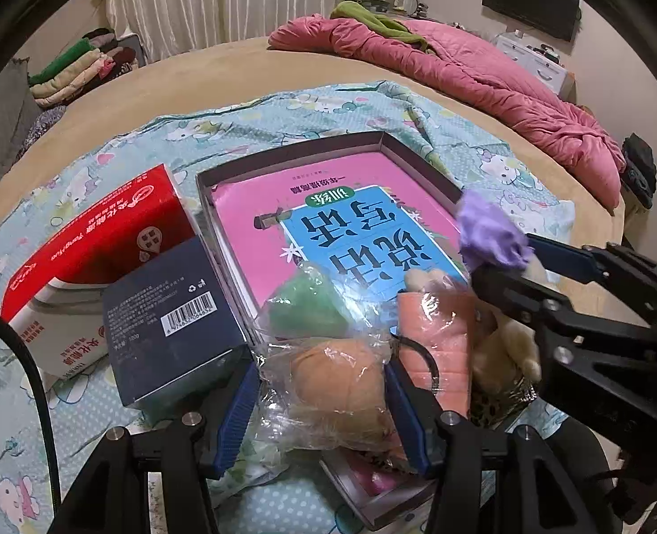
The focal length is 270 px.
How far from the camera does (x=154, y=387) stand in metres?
0.099

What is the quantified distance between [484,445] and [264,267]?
0.186 metres

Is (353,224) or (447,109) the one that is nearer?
(353,224)

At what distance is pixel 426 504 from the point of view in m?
0.113

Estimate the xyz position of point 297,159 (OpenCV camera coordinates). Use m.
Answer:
(-0.034, -0.119, 0.285)

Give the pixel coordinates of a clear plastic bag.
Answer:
[338, 384]

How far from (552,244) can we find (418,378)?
114mm

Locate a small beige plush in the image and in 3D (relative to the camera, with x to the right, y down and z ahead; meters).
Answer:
(503,348), at (0.095, 0.041, 0.120)

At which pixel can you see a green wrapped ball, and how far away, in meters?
(307,304), 0.136 meters

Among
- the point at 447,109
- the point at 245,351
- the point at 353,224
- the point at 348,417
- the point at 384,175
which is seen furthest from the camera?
the point at 447,109

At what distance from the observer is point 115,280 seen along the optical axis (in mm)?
133

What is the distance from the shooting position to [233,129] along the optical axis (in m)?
0.358

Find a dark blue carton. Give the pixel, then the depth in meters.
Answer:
(169, 330), 0.114 meters

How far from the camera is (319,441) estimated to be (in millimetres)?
99

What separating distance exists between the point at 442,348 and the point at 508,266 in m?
0.054

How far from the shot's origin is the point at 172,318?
0.386ft

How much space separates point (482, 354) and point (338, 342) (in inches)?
3.26

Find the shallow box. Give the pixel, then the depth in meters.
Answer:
(383, 141), 0.315 meters

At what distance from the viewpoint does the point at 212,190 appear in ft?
0.788

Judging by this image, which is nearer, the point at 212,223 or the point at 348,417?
the point at 348,417

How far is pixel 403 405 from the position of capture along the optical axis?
83 millimetres

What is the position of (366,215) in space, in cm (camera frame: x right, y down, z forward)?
(3.5, -4.9, 25.3)
